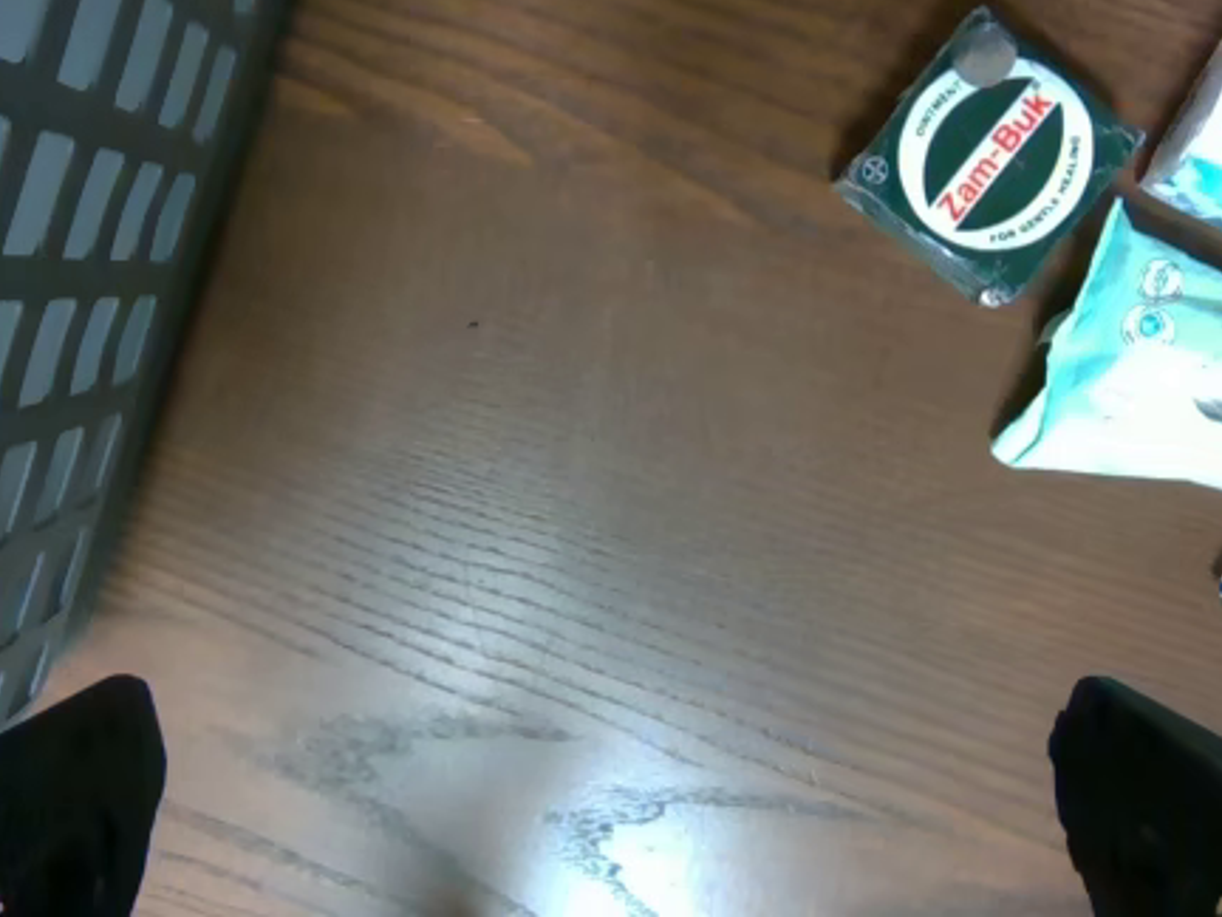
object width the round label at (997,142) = 5.5 cm
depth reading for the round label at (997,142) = 26.5 cm
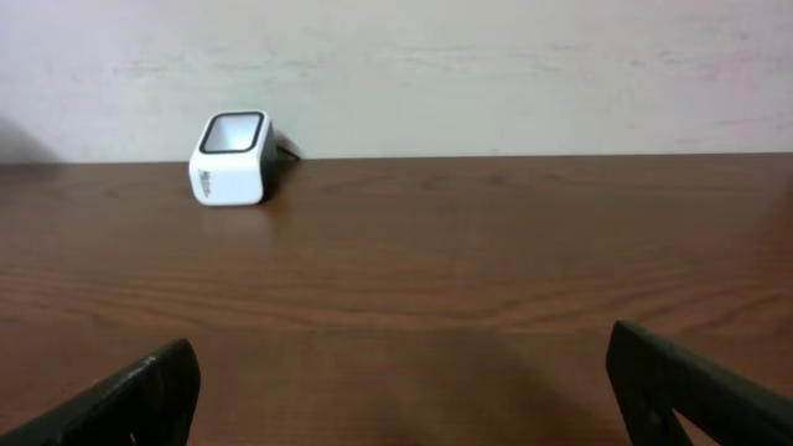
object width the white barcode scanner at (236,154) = 10.4 cm
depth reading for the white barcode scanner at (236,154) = 47.9 cm
